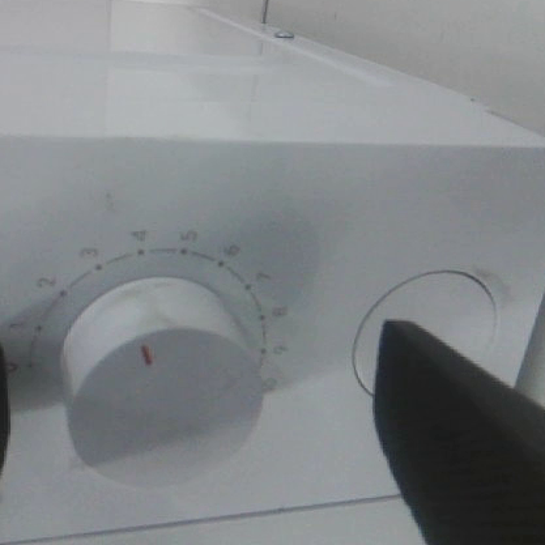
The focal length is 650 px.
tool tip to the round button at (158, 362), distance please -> about 8 millimetres
